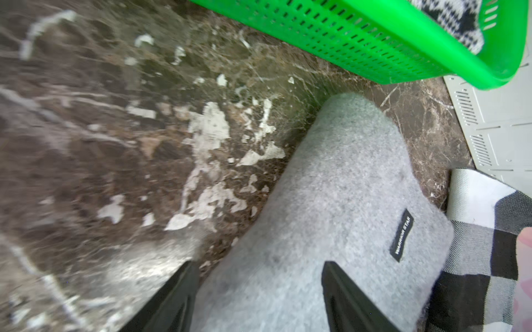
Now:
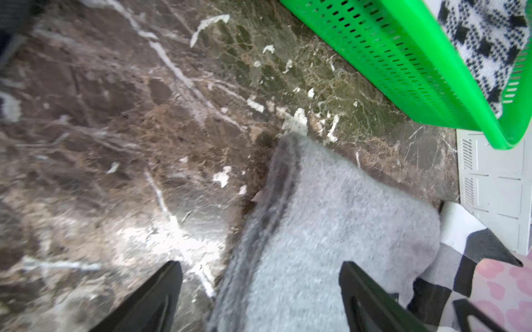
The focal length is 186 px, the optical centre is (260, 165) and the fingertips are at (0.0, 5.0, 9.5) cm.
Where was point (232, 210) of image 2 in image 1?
[139, 249]
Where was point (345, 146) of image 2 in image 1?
[290, 134]
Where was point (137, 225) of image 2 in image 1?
out of view
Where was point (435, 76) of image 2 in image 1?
[364, 18]
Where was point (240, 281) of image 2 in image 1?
out of view
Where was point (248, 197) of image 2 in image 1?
[160, 226]
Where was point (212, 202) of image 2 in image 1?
[105, 245]
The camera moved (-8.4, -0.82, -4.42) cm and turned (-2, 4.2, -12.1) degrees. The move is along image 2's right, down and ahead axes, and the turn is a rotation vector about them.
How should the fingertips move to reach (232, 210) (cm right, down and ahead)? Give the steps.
Same point in image 1: (139, 249)
Lens distortion: small
Without the rotation = (139, 249) rotated by (2, -4.2, 12.1) degrees = (105, 216)
Parallax in x = 105 - 232 = -127 px
Pixels from centre = 105 - 260 = -155 px
Depth = (focal length × move right - pixels from centre × move ahead) / parallax = (186 × (-8.4) - (-155) × (-4.42)) / (-127) = (-1562.4 - 685.1) / (-127) = -2247.5 / (-127) = 17.7 cm
Right of the camera ≈ -2.7 cm
Down from the camera ≈ 4.1 cm
From the fingertips = (right, down, depth) - fingertips = (-2.7, 4.1, 17.7) - (0.0, 5.0, 9.5) = (-2.7, -0.9, 8.2) cm
If I closed now, would that point be between the fingertips? no
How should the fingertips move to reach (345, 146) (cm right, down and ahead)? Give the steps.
Same point in image 1: (290, 134)
Lens distortion: small
Without the rotation = (290, 134) rotated by (2, -4.2, 12.1) degrees = (283, 133)
Parallax in x = 283 - 345 = -62 px
Pixels from centre = 283 - 260 = 23 px
Depth = (focal length × move right - pixels from centre × move ahead) / parallax = (186 × (-8.4) - 23 × (-4.42)) / (-62) = (-1562.4 - (-101.66)) / (-62) = -1460.74 / (-62) = 23.6 cm
Right of the camera ≈ 10.7 cm
Down from the camera ≈ -2.2 cm
From the fingertips = (right, down, depth) - fingertips = (10.7, -2.2, 23.6) - (0.0, 5.0, 9.5) = (10.7, -7.2, 14.1) cm
If I closed now, would that point be between the fingertips? no
